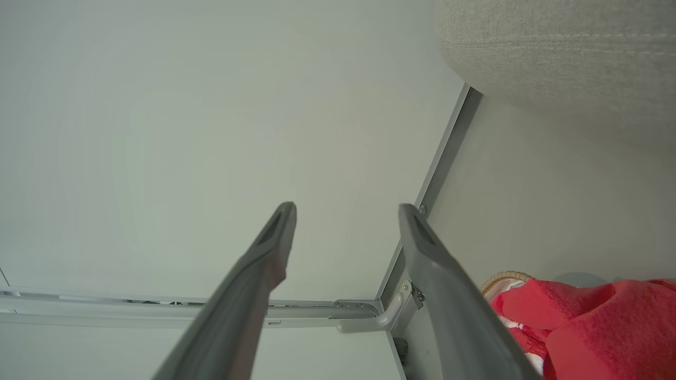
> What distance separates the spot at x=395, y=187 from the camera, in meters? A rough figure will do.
0.74 meters
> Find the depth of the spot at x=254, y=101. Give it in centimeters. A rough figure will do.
57 centimeters
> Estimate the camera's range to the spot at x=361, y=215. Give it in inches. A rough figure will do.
30 inches
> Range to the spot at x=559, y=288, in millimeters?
290 millimeters
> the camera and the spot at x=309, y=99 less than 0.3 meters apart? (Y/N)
N
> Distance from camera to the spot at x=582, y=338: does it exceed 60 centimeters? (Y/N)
N
